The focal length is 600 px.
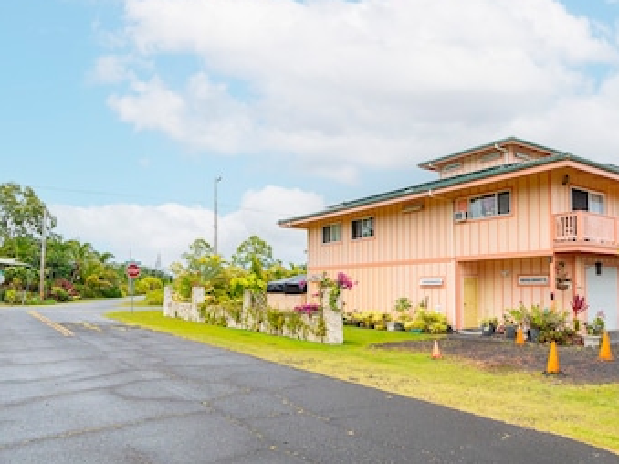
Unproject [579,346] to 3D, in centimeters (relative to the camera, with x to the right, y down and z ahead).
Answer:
(773, 326, 1657)

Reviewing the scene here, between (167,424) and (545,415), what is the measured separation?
5.03 meters

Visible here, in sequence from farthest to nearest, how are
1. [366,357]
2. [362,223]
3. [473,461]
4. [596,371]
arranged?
[362,223]
[366,357]
[596,371]
[473,461]

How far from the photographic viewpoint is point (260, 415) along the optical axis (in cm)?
793

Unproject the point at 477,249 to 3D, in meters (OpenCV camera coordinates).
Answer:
(5.96, 0.62, 20.69)

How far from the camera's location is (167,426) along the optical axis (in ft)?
24.2

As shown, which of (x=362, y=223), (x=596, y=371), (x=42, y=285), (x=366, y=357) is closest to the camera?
(x=596, y=371)

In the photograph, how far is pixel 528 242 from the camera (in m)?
18.9

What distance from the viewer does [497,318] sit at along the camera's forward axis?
2080cm

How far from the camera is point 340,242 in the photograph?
91.2 ft

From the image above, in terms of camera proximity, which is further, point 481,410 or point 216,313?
point 216,313

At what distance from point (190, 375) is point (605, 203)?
52.9 ft

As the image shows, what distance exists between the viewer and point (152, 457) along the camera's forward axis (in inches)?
240

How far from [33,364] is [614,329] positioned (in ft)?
59.9

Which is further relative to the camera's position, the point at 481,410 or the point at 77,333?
the point at 77,333

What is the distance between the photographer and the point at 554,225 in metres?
18.1

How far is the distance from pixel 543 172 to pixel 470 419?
12585mm

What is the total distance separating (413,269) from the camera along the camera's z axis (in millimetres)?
23354

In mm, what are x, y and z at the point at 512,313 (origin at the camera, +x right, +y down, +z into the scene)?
(6712, 2682, 19293)

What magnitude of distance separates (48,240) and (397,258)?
50.5 metres

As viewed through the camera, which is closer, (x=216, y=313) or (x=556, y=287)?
(x=556, y=287)

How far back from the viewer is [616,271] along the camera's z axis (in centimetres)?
2080

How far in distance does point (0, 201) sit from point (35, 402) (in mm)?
63419
